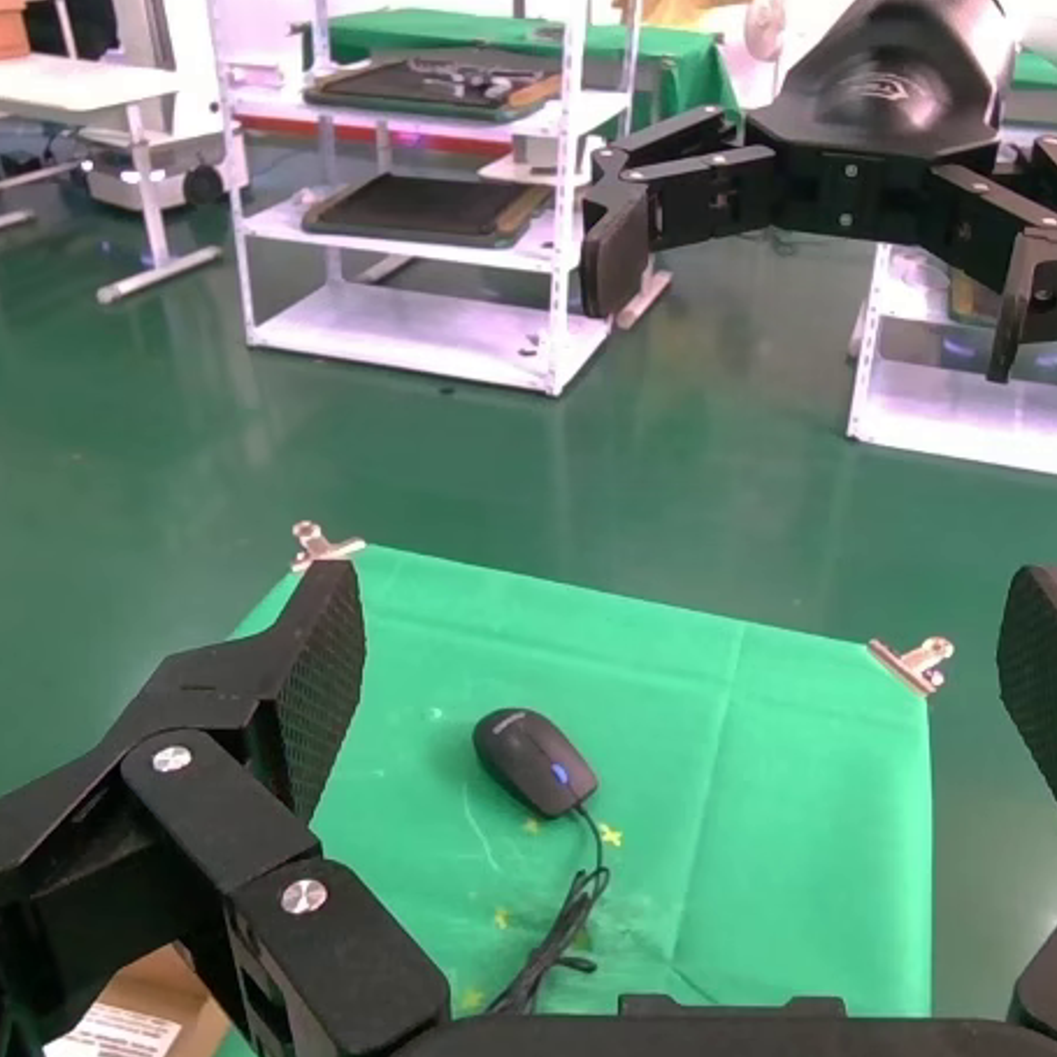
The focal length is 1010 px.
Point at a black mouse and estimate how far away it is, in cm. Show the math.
Location: (526, 751)
Edge pixels: (487, 715), (578, 805)
Span in the image = √((578 - 487)² + (805 - 715)²) = 128 px
Real span ≈ 9.2 cm
Distance from the camera = focal length · real span / span in the image = 1010 · 9.2 / 128 = 72.6 cm
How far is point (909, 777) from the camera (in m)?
0.762
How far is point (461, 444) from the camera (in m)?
2.509
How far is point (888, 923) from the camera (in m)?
0.659
